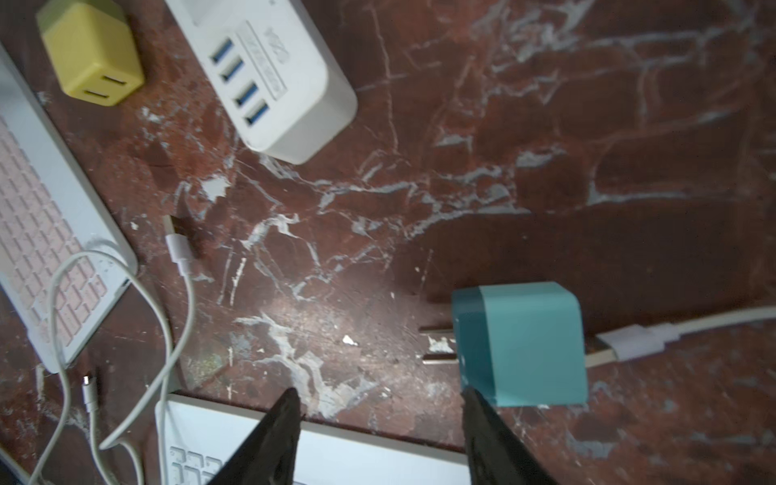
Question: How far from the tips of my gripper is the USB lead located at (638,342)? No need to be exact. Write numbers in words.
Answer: one hundred millimetres

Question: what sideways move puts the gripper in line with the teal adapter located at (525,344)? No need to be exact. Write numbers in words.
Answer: fifty-four millimetres right

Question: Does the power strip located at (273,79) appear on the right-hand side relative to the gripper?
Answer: no

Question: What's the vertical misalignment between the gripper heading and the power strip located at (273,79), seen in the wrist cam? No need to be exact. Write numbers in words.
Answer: ninety-four millimetres up

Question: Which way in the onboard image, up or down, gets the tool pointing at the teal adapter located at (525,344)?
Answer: up

